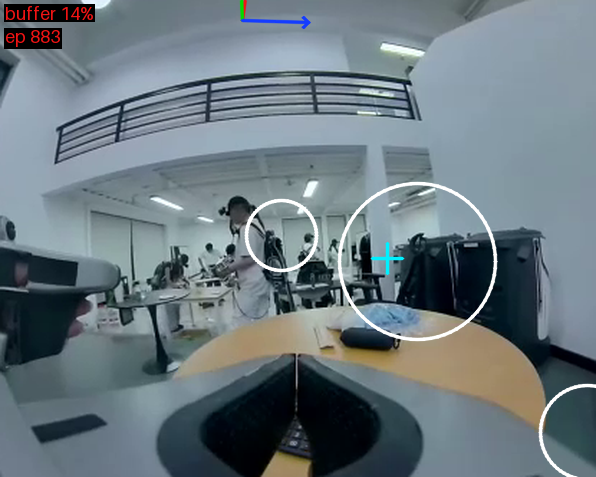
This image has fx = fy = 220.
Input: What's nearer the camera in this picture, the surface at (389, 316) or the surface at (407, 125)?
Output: Of the surface at (389, 316) and the surface at (407, 125), nearest the camera position is the surface at (389, 316).
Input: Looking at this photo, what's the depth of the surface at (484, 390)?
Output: From the lens, the surface at (484, 390) is about 0.9 ft away.
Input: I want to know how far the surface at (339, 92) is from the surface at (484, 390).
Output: A straight line from the surface at (339, 92) to the surface at (484, 390) would be 11.0 ft long.
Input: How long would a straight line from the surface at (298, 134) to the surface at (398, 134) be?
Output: Taking depth into account, the surface at (298, 134) and the surface at (398, 134) are 4.4 ft apart.
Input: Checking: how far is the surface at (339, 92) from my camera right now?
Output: As far as I can tell, the surface at (339, 92) is 8.8 ft from the camera.
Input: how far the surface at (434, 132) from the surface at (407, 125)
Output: From the surface at (434, 132) to the surface at (407, 125) it is 1.3 ft.
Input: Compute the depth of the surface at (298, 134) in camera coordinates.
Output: In camera coordinates, the surface at (298, 134) has a depth of 8.1 ft.
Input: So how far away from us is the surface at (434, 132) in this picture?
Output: The surface at (434, 132) is at a depth of 7.8 ft.
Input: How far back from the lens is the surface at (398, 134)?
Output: The surface at (398, 134) has a depth from the camera of 8.4 ft.
